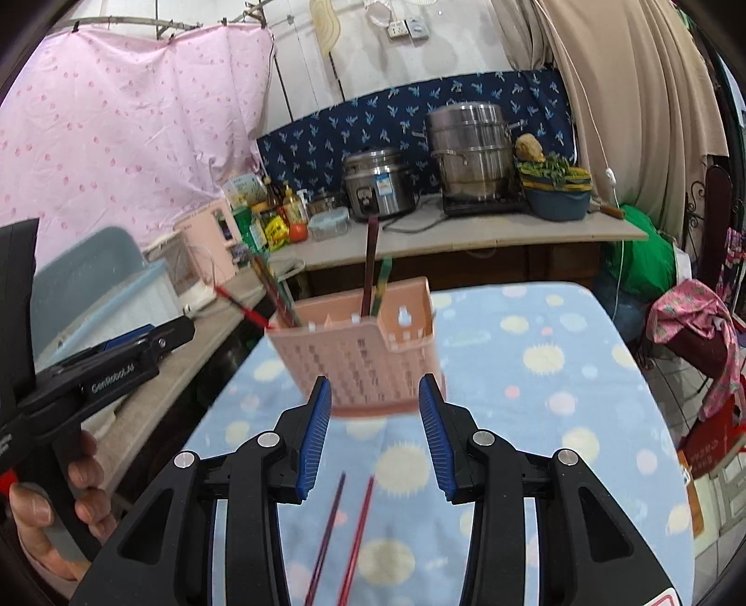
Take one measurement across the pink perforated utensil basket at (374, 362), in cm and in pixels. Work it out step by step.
Real size ≈ 15.6 cm
Opposite edges: (343, 292), (367, 415)
Apparent size = √((367 − 343)² + (415 − 292)²) = 125 px
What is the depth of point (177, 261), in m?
0.643
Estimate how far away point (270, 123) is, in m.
1.178
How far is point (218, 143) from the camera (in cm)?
93.1
